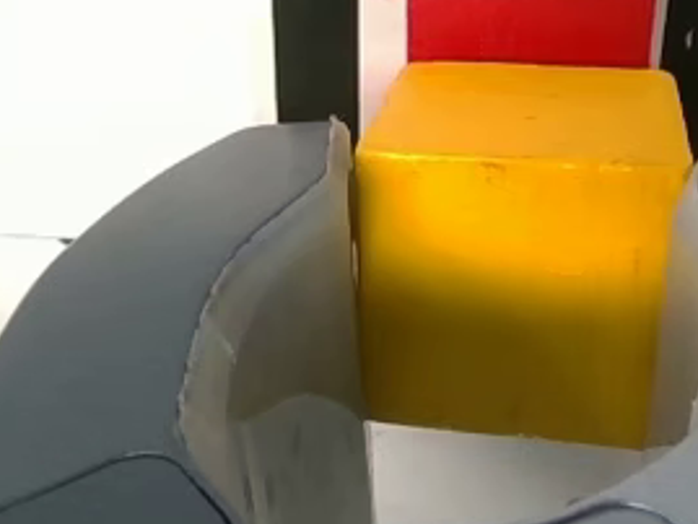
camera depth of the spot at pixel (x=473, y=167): 11.7 cm
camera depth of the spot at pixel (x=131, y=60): 21.9 cm
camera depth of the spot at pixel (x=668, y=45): 20.2 cm
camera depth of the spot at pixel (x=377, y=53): 21.1 cm
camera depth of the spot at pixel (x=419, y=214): 12.0 cm
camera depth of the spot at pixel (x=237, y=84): 21.8 cm
